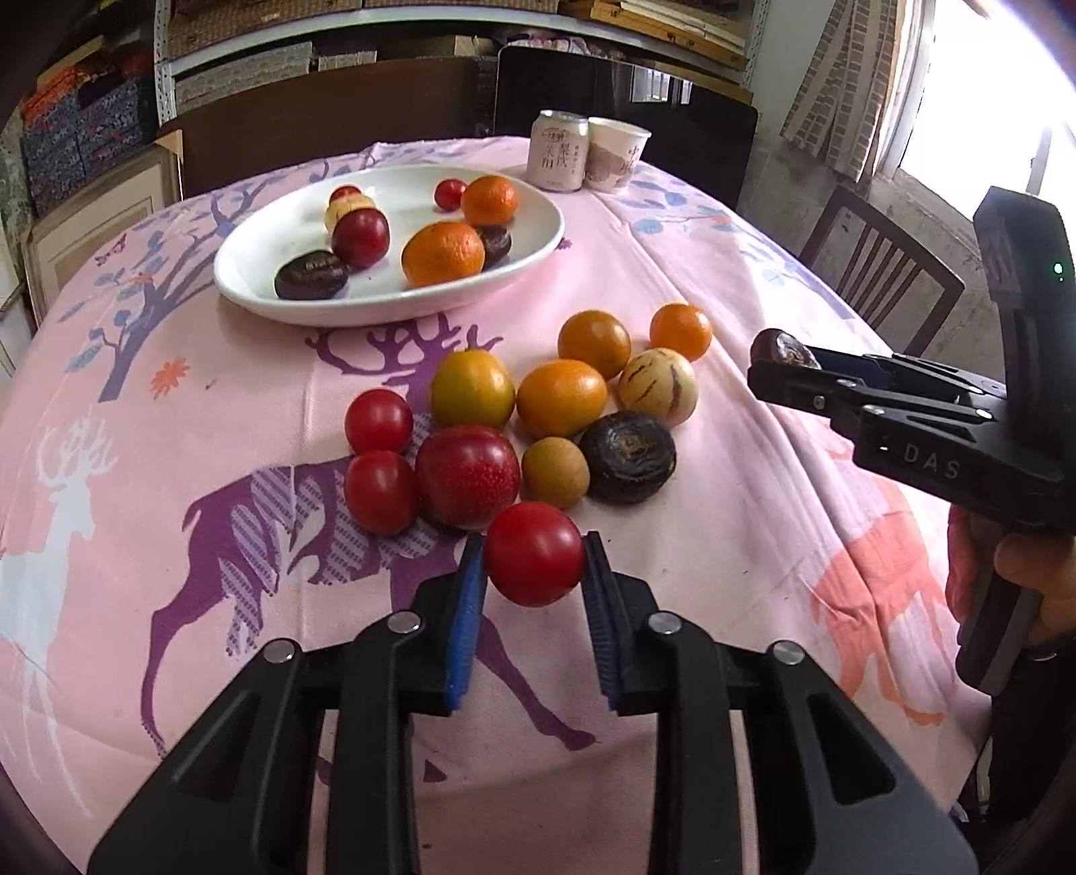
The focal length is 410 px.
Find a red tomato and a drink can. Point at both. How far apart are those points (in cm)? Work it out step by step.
Red tomato: pixel (535, 554), depth ≈ 10.5 cm
Drink can: pixel (557, 150), depth ≈ 35.3 cm
Difference across the image ≈ 33.5 cm
Depth difference = 35.3 − 10.5 = 24.8 cm
Straight-line distance = √(difference across the image² + depth difference²) = √(33.5² + 24.8²) = 41.7 cm
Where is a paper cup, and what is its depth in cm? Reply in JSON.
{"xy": [616, 157], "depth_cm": 36.9}
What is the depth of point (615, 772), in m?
0.10
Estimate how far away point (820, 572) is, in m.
0.16
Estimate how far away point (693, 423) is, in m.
0.21
